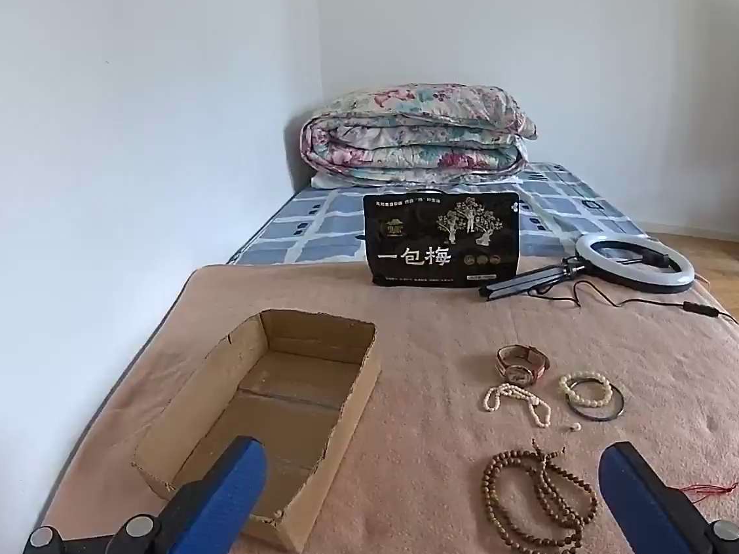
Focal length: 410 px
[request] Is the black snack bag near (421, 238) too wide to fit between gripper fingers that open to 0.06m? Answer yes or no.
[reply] Yes.
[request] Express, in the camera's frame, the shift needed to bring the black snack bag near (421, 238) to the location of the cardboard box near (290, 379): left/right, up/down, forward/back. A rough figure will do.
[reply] 0.15m to the left, then 0.20m down, then 0.16m back.
